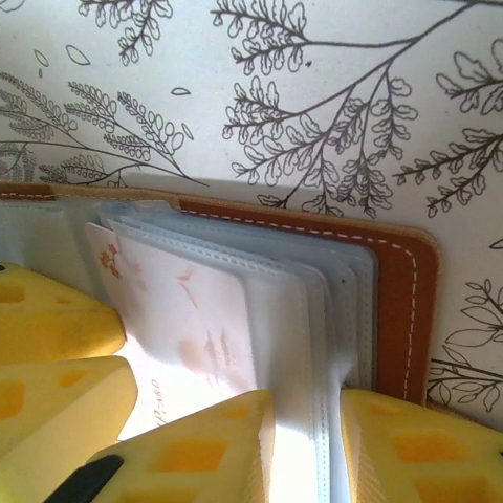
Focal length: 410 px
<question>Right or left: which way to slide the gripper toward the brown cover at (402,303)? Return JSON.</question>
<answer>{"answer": "right"}</answer>
